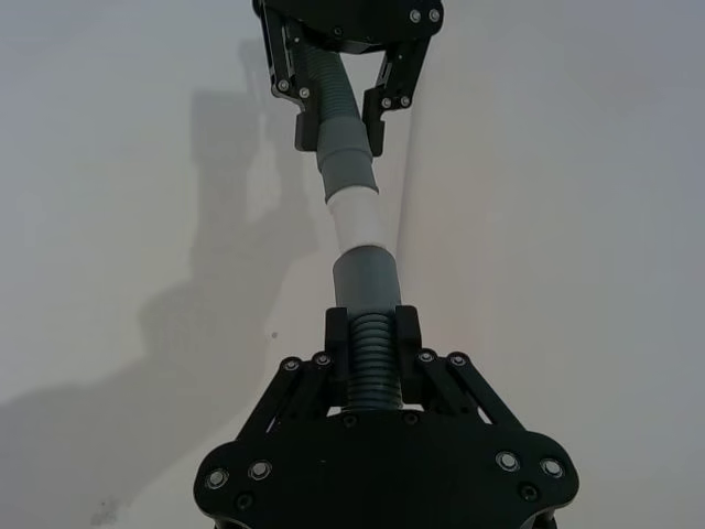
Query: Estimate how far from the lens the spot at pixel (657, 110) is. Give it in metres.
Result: Around 0.380 metres.
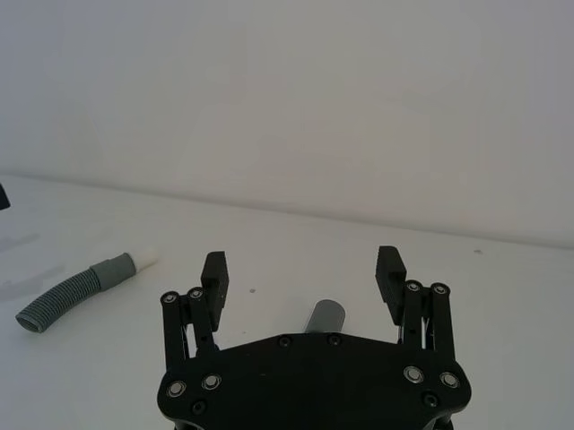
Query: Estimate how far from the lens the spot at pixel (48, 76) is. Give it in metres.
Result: Around 0.469 metres.
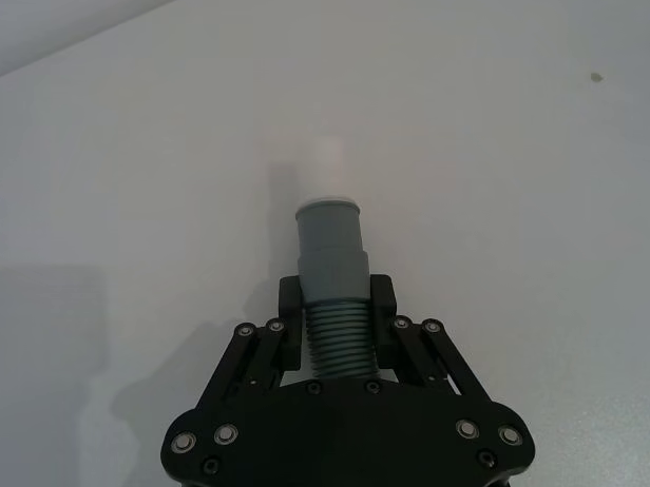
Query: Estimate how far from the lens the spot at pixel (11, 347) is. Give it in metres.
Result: Around 0.156 metres.
